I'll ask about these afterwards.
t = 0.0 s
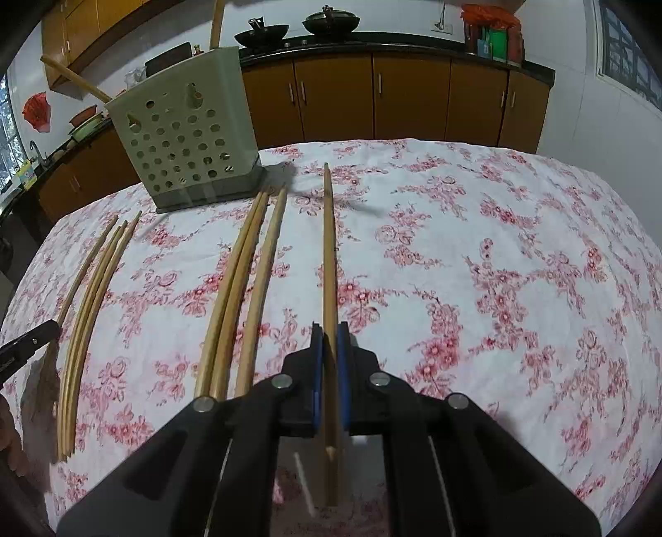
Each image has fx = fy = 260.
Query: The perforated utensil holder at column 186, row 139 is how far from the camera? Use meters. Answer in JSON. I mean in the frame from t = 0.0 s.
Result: {"result_m": 0.179}
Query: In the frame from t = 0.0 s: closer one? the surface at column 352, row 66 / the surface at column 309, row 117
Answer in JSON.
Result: {"result": "surface at column 352, row 66"}
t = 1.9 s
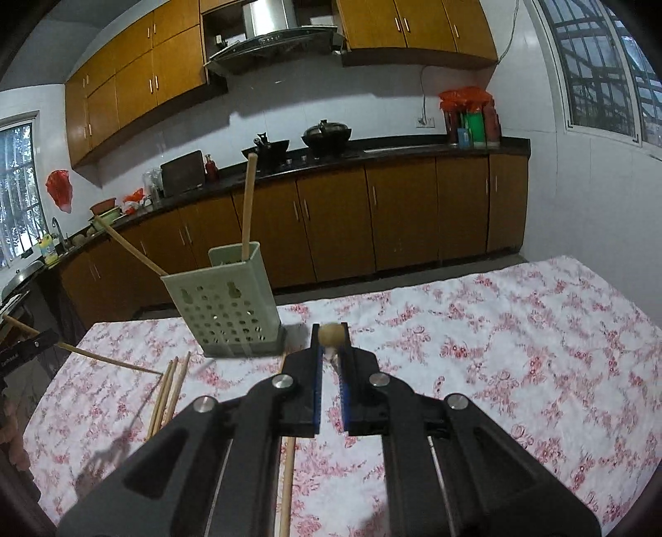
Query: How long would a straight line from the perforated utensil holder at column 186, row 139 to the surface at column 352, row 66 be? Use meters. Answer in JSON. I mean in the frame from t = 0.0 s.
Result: {"result_m": 1.179}
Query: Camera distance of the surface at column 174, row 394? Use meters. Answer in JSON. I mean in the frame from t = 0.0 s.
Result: {"result_m": 0.114}
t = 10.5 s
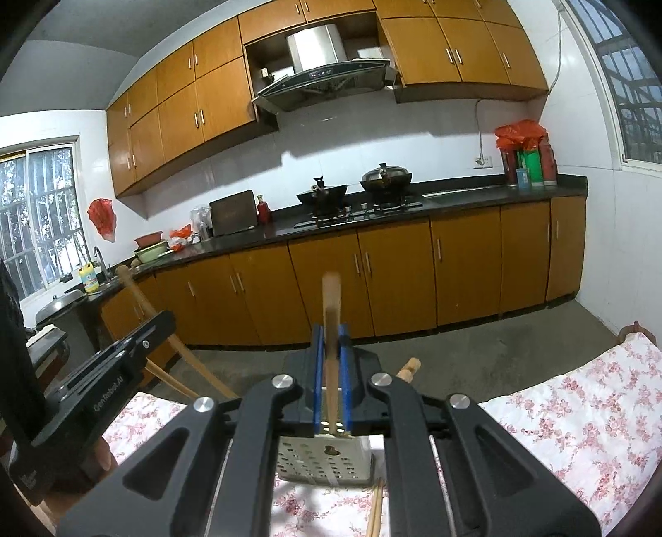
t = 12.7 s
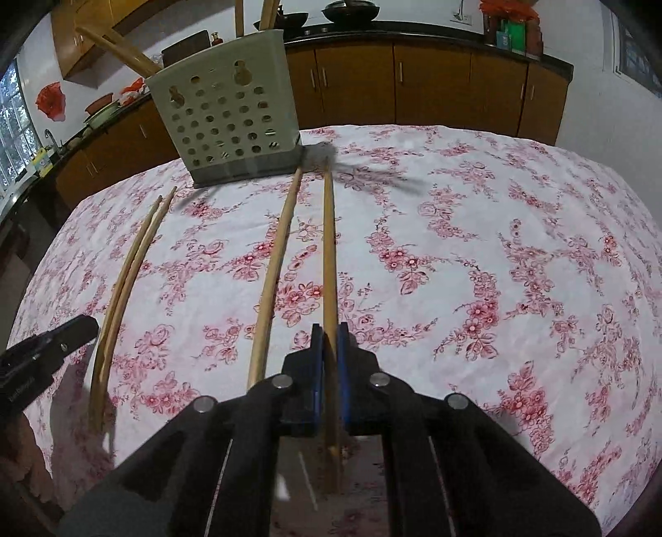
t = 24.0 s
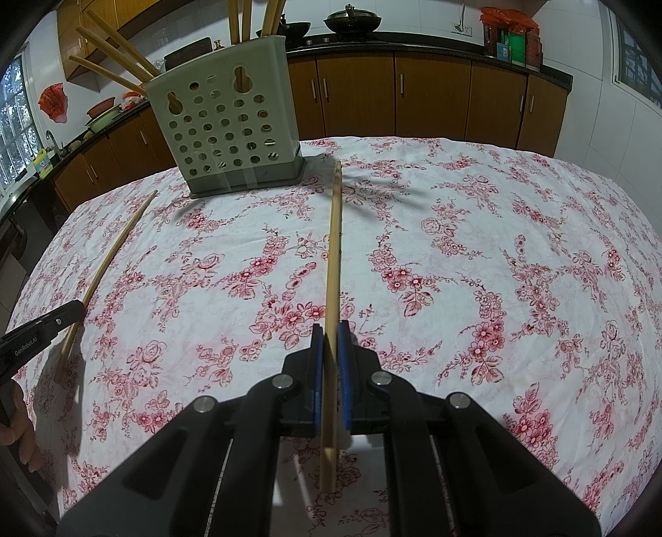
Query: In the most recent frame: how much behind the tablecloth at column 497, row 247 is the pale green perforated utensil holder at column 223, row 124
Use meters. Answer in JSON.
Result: {"result_m": 0.026}
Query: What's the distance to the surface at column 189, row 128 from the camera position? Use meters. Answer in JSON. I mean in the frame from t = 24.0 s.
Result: {"result_m": 0.186}
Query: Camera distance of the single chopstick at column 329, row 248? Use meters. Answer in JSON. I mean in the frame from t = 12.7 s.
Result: {"result_m": 0.172}
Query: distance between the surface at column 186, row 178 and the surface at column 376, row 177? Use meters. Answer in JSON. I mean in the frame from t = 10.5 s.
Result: {"result_m": 1.684}
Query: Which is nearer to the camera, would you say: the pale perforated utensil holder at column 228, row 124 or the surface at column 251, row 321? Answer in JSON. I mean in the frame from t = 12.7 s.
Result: {"result": "surface at column 251, row 321"}
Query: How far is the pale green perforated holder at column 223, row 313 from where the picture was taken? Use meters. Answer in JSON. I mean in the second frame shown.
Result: {"result_m": 0.303}
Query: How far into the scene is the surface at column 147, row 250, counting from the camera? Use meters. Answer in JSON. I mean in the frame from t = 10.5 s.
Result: {"result_m": 1.864}
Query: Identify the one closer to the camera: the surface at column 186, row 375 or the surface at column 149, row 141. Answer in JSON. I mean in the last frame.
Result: {"result": "surface at column 186, row 375"}
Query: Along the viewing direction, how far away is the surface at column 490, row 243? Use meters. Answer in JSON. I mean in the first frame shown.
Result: {"result_m": 0.169}
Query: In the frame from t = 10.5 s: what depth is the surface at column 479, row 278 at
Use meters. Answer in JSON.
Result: {"result_m": 1.259}
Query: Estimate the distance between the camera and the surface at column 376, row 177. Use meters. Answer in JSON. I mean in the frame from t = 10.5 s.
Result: {"result_m": 1.369}
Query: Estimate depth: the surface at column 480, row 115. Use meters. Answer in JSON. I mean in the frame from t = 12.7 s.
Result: {"result_m": 1.059}
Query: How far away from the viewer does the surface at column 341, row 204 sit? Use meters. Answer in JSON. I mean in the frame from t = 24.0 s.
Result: {"result_m": 0.208}
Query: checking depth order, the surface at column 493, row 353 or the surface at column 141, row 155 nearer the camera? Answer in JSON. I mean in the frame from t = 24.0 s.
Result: {"result": "surface at column 493, row 353"}
